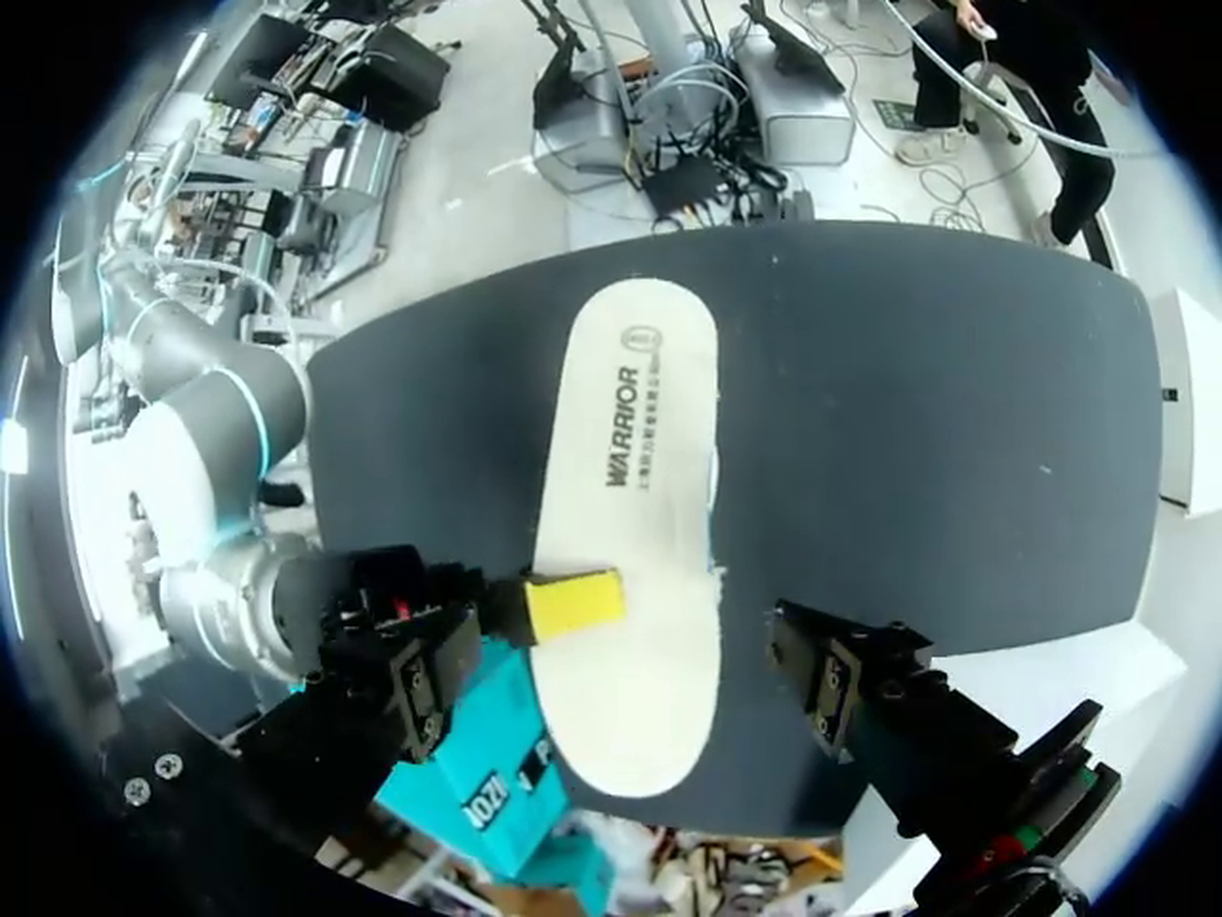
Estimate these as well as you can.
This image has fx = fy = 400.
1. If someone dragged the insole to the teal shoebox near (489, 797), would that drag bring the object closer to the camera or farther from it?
farther
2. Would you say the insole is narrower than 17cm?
yes
